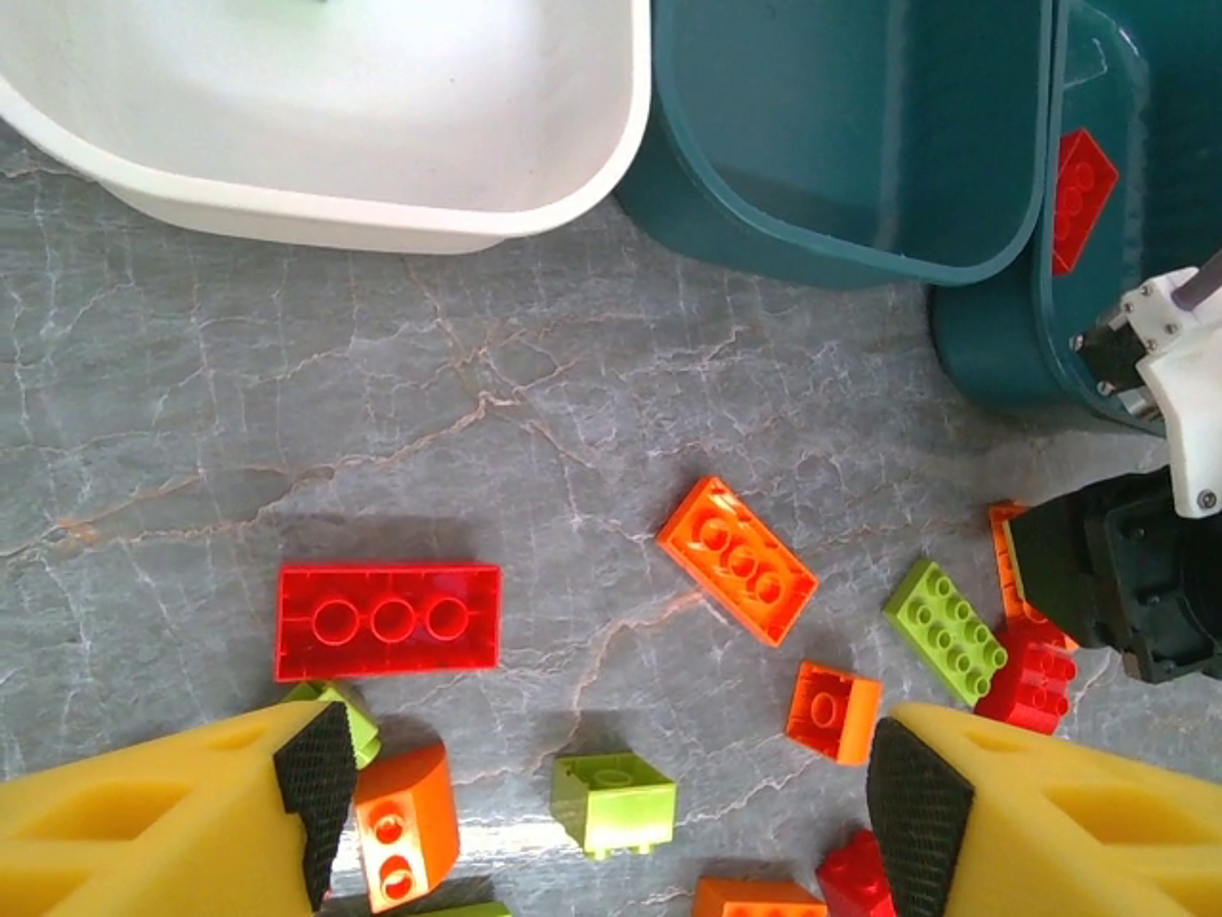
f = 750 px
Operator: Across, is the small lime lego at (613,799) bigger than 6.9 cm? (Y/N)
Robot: N
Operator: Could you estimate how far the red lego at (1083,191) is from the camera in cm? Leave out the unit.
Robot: 35.0
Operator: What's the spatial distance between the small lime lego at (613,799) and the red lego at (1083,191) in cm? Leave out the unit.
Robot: 34.2
